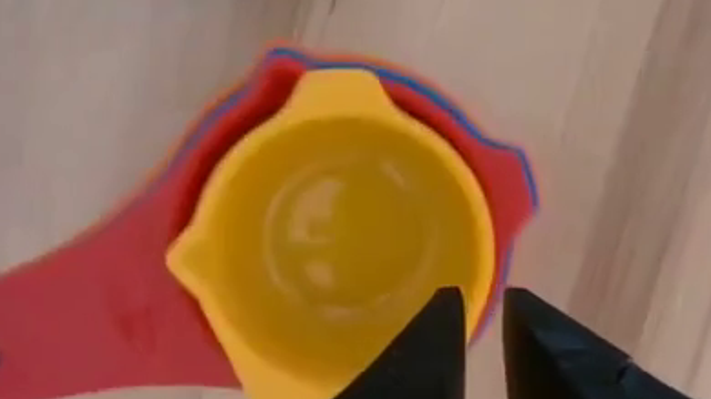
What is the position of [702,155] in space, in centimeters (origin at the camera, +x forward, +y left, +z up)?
(18.4, -11.6, 1.5)

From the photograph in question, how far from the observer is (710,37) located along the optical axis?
0.181m

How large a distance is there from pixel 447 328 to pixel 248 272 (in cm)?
6.9

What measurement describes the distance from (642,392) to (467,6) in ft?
0.487

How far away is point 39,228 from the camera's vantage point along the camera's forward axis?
20.0 cm

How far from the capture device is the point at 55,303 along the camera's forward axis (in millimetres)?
140

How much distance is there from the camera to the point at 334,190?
146 millimetres

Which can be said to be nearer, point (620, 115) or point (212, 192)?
point (212, 192)

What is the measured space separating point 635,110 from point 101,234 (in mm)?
159

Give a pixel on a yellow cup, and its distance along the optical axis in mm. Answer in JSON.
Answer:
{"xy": [338, 252], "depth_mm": 148}

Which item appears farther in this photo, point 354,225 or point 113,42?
point 113,42

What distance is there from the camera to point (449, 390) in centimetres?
6.6

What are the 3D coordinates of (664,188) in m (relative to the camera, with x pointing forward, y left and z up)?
(0.186, -0.103, 0.004)

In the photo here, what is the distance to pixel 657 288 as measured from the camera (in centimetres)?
18.9

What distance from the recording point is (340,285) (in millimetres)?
148

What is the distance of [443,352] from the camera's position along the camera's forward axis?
0.250 feet

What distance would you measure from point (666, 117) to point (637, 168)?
19 mm
